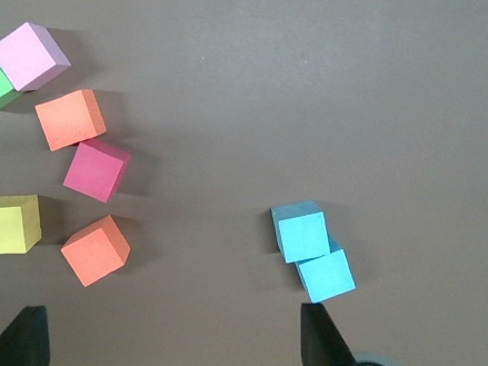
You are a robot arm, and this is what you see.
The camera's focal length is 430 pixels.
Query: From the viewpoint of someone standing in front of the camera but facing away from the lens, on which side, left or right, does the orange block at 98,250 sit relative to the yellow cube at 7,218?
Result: right
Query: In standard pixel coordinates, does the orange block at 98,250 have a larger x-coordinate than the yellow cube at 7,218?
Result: yes
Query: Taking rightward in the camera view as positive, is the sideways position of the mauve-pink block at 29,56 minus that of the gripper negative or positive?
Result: negative
